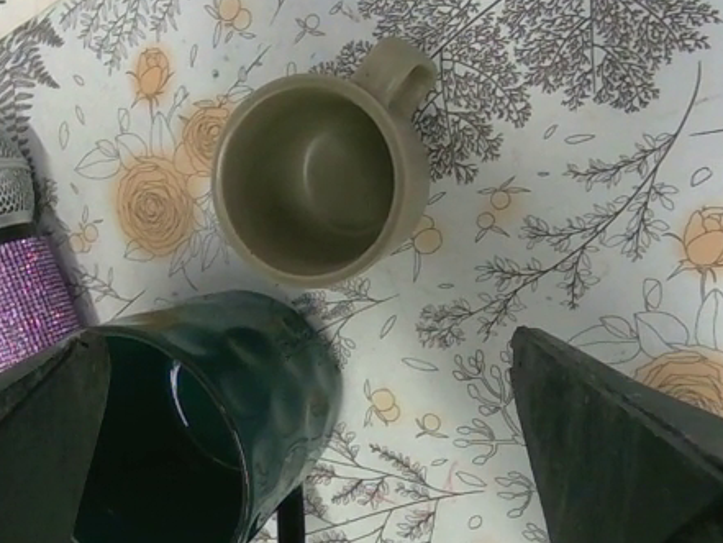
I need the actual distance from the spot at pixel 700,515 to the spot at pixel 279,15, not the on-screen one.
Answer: 23.7 cm
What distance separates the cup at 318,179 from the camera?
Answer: 26.6 cm
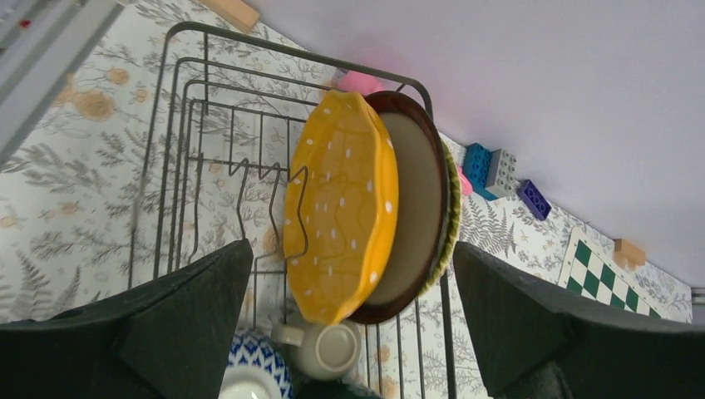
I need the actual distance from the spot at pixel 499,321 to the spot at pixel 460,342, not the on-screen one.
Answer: 40.6 cm
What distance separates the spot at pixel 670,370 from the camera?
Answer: 5.0 cm
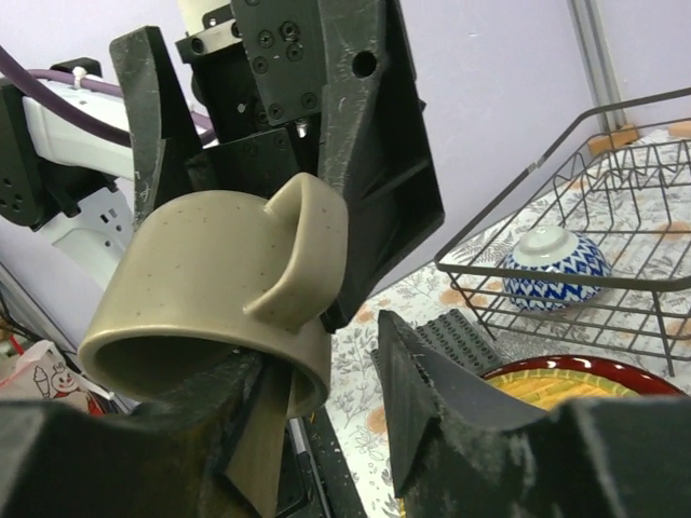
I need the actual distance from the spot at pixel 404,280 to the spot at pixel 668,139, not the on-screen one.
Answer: 48.0 cm
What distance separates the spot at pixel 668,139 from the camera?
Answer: 75.3 cm
